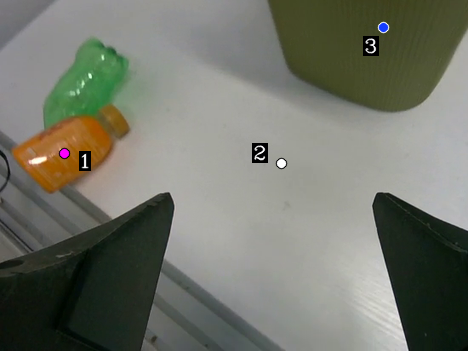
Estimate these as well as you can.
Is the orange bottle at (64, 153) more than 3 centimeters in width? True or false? true
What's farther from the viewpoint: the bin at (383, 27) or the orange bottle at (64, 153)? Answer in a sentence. Of the two, the bin at (383, 27) and the orange bottle at (64, 153), the farther is the orange bottle.
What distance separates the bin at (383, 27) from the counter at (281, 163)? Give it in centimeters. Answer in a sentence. From the bin at (383, 27) to the counter at (281, 163) it is 17.7 centimeters.
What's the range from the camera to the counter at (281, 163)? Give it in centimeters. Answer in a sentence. From where the picture was taken, the counter at (281, 163) is about 37.3 centimeters away.
